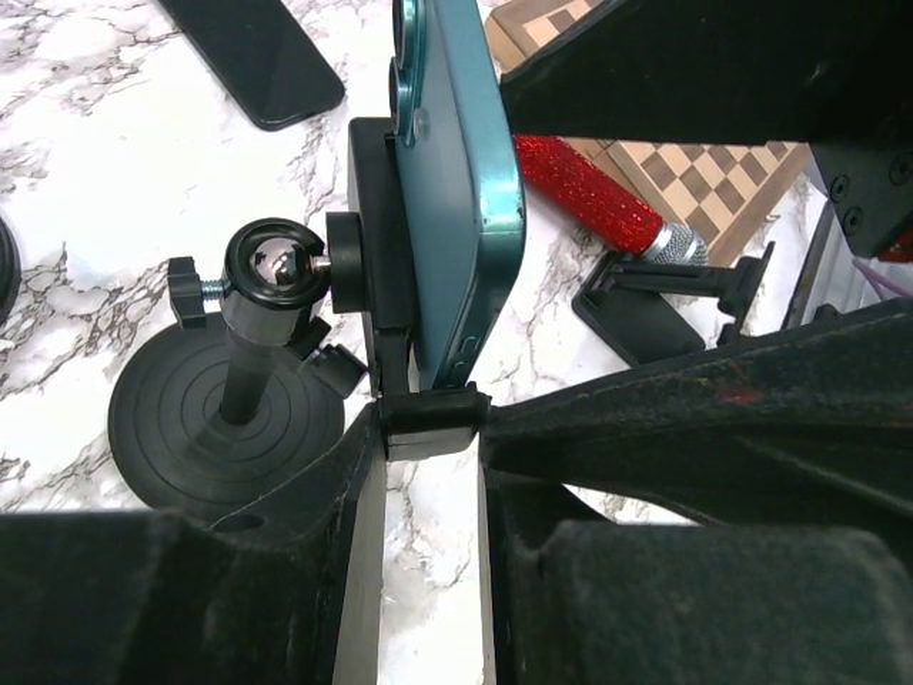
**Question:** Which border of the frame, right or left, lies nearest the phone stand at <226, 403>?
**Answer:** left

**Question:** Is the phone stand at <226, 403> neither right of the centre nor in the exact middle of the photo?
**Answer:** yes

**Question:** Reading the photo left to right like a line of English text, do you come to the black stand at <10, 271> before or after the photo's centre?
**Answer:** before

